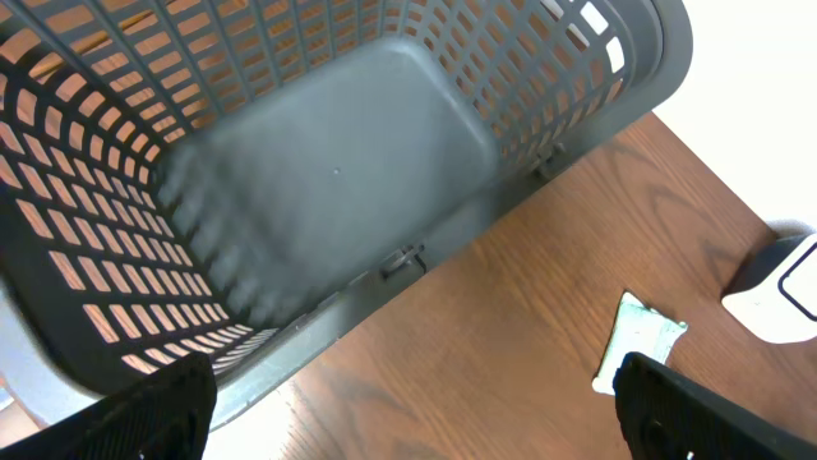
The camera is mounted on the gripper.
In the left-right direction, how far is the grey basket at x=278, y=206 from the fingers?
A. left 15.3 cm
B. right 15.3 cm
-> A. left 15.3 cm
From the tips of the fingers, how far forward along the approach axis is the grey basket?
A. 37.2 cm
B. 76.6 cm
C. 157.8 cm
D. 325.1 cm
-> A. 37.2 cm
